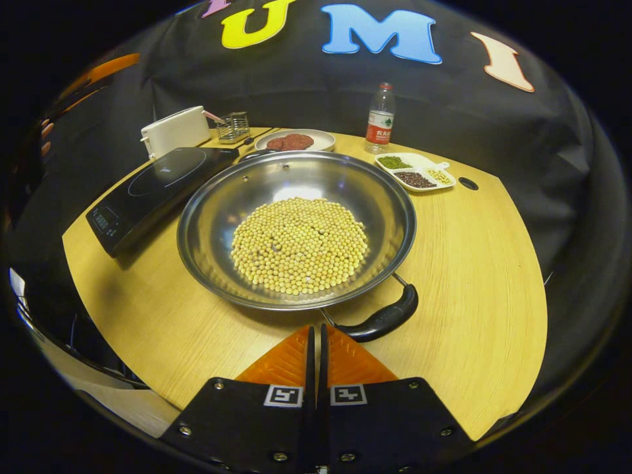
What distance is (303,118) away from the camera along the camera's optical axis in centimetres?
61.2

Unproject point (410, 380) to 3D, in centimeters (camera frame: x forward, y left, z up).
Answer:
(6.5, -4.2, -7.1)

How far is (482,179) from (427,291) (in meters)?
0.464

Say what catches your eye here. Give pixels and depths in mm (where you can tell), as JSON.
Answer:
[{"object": "wooden table", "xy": [472, 283], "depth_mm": 223}, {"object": "wide steel pot", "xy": [202, 264], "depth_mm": 193}, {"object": "water bottle", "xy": [380, 118]}, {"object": "black induction cooktop", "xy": [156, 184], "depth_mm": 326}, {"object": "white toaster", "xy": [176, 128], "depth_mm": 463}, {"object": "wire holder", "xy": [234, 126]}]

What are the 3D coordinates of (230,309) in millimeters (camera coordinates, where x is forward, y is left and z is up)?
(213, 97, -93)

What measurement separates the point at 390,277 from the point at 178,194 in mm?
370

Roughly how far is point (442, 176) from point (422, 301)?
346 millimetres

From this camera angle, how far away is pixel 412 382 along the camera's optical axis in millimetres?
64

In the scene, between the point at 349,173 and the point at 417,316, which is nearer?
the point at 417,316

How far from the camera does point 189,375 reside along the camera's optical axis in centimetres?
14.9

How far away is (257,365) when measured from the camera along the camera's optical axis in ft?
0.294

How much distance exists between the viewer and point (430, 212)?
1.077 ft

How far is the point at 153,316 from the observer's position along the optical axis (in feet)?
0.638

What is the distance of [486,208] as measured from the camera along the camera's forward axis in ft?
1.109

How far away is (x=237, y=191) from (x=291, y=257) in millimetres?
139

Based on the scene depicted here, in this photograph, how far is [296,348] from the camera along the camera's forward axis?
110mm

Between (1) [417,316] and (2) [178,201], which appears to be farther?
(2) [178,201]

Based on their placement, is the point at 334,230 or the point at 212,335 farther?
the point at 334,230
